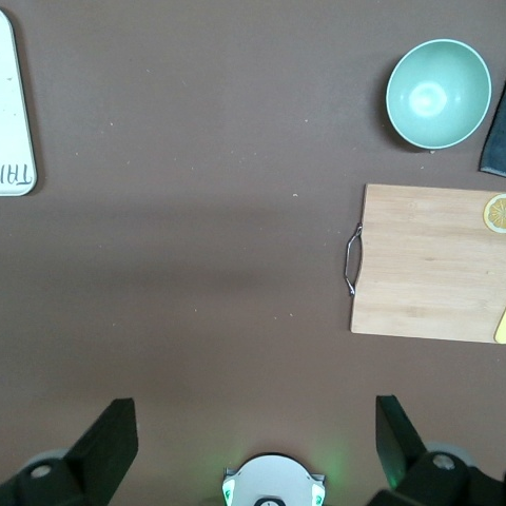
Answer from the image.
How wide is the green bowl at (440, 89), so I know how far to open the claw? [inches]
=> Probably around 5 in.
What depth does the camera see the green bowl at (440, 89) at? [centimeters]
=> Looks like 56 cm.
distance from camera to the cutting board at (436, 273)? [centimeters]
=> I'd estimate 63 cm.
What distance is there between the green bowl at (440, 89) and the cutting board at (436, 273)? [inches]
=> Best guess: 11 in.
